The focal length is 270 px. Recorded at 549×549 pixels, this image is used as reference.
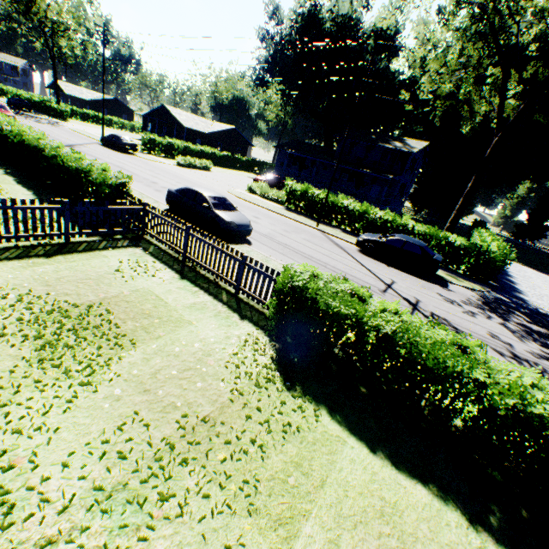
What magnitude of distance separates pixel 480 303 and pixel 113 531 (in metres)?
16.4

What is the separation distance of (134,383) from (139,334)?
4.36ft

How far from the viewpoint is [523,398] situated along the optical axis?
13.8 ft

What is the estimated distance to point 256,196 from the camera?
85.3 ft

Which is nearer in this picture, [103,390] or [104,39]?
[103,390]

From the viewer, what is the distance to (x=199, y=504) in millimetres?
3359

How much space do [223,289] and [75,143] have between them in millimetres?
29955

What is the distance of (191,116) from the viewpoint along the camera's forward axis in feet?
154

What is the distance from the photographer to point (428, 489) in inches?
169

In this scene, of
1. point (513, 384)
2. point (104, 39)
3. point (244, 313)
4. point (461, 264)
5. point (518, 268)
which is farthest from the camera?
point (104, 39)

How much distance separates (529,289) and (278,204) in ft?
67.2

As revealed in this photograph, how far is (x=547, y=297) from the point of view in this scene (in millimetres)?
19344

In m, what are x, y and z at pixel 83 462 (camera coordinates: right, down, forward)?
(-2.39, 2.36, 3.44)

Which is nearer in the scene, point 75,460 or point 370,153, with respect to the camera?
point 75,460

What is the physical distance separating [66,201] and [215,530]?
29.3 feet

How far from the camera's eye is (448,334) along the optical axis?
544cm

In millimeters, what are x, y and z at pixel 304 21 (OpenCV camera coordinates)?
(5199, -44527, 48219)

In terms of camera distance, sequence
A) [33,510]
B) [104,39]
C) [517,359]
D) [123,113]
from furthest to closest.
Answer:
[123,113] → [104,39] → [517,359] → [33,510]

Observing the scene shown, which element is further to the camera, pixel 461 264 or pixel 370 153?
pixel 370 153

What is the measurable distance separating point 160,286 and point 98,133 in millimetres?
49672

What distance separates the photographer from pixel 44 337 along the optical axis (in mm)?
4953

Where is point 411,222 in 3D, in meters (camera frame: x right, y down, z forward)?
(9.70, -3.68, 19.47)

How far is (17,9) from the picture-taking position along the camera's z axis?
4531cm
